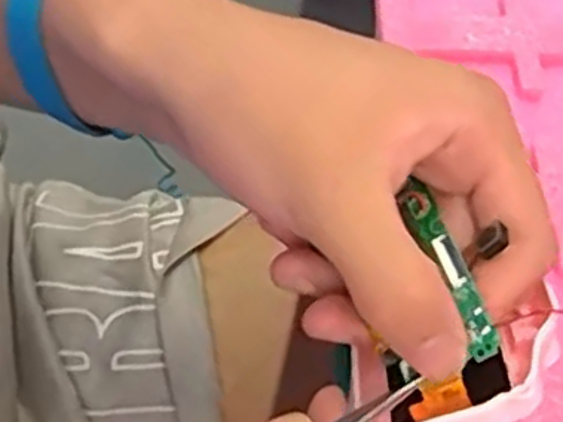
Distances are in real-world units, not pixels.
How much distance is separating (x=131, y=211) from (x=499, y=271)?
0.279 meters

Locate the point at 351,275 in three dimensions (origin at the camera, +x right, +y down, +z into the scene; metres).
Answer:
(0.018, 0.017, 0.235)

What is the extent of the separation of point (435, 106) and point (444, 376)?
0.243 ft

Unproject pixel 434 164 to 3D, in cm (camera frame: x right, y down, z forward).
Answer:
(4.4, -1.4, 26.1)

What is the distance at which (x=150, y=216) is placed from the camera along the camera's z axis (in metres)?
0.498

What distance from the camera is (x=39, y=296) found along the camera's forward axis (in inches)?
18.13

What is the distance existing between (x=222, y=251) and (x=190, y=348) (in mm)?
54

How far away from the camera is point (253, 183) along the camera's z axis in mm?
248

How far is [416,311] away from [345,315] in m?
0.033

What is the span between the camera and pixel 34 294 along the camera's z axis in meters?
0.460

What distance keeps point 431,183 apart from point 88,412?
25.6 cm

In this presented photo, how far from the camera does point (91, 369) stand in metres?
0.461

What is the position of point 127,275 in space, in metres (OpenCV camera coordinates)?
(-0.077, 0.032, 0.475)

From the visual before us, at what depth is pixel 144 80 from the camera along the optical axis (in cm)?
26.4

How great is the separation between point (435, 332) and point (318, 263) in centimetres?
4.9

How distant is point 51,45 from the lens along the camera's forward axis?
29.6 centimetres

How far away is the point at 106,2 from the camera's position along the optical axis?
0.283 metres

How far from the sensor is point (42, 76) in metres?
0.317
